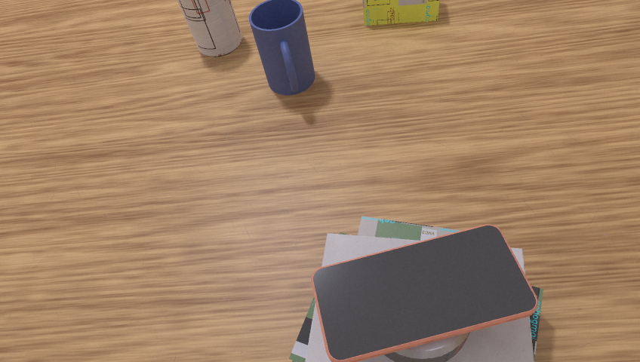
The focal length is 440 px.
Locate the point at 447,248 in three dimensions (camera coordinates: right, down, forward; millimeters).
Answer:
(98, 52, 342)

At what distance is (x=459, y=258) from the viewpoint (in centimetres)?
33.6

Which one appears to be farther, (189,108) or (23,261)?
(189,108)

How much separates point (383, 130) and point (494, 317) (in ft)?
1.004

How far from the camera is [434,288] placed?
325mm

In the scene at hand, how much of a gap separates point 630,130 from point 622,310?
0.226m

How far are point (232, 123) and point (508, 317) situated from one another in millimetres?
430

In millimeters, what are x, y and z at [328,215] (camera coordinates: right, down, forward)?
(10, 39, 504)

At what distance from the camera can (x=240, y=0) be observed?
787mm

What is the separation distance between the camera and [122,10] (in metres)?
0.822

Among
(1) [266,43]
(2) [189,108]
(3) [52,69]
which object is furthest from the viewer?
(3) [52,69]

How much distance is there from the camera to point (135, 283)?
0.487m

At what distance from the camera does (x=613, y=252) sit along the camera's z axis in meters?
0.435

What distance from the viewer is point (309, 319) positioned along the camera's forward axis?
1.300 ft

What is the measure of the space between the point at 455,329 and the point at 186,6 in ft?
1.817

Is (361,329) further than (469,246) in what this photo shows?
No

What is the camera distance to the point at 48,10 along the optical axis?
2.820 ft

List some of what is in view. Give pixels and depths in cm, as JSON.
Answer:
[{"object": "phone", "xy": [420, 293], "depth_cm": 32.4}, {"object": "mug", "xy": [283, 44], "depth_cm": 54.5}]
